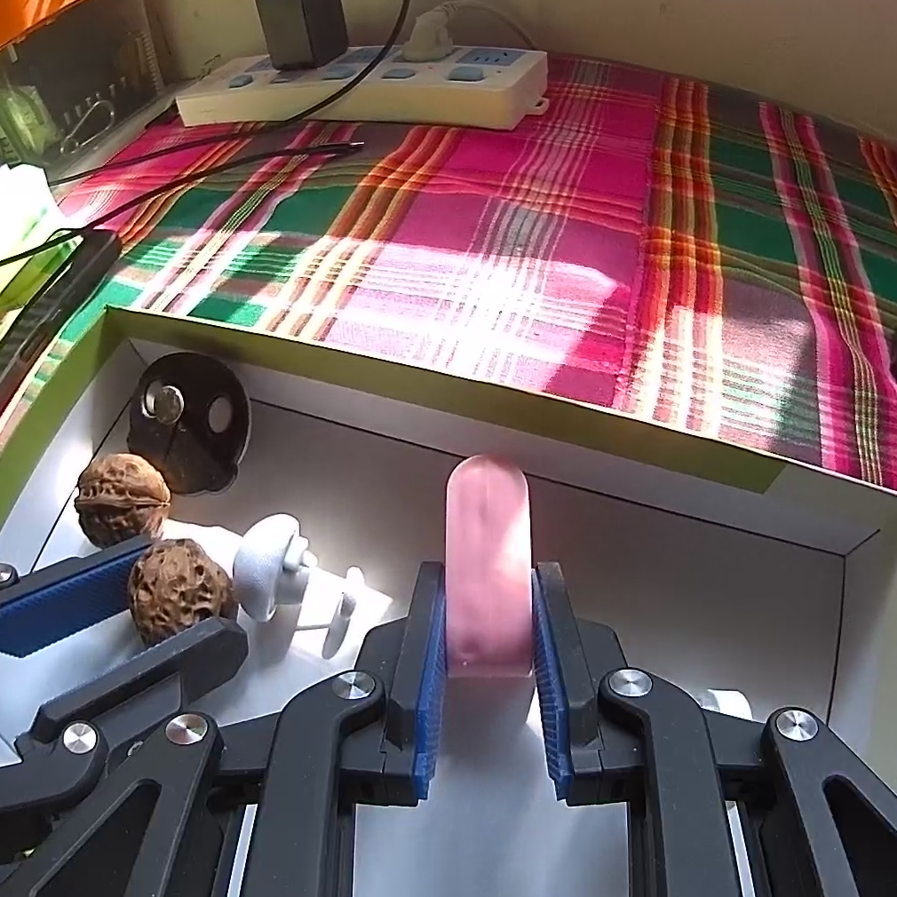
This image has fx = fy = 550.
For this photo, is the pink rounded stick or the power strip closer to the camera?
Answer:
The pink rounded stick.
Edge to edge, how wide is the pink rounded stick?
Answer:
18 millimeters.
How much length does the pink rounded stick have?
Answer:
48 millimeters.
